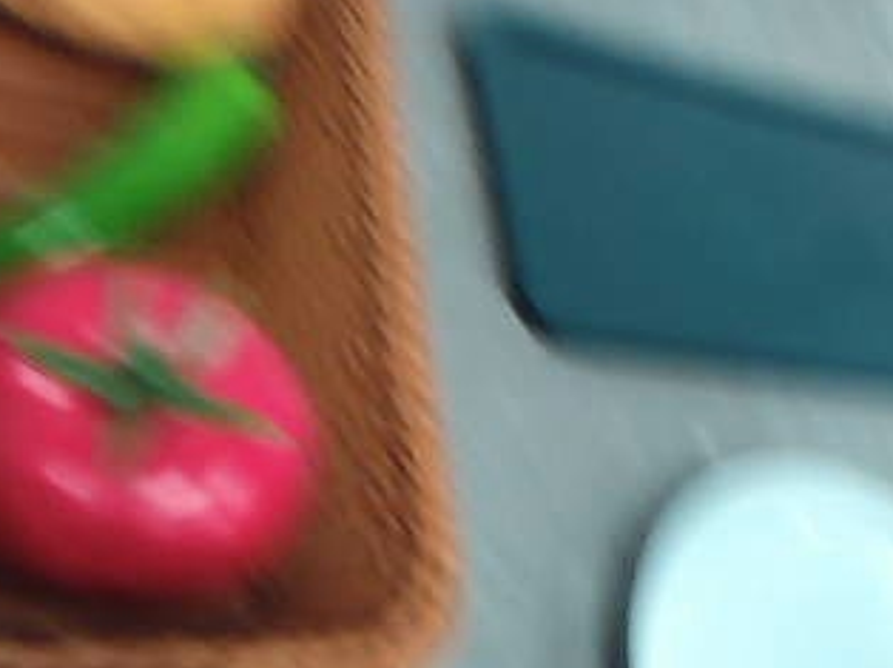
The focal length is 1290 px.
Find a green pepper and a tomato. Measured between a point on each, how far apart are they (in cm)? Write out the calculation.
Green pepper: pixel (209, 123), depth ≈ 36.3 cm
Tomato: pixel (126, 430), depth ≈ 27.1 cm
Offset across the image ≈ 8.9 cm
Depth offset = 36.3 - 27.1 = 9.2 cm
Total distance = √(offset across the image² + depth offset²) = √(8.9² + 9.2²) = 12.8 cm
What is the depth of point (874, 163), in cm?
61.6
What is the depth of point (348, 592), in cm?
31.9
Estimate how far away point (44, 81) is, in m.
0.379
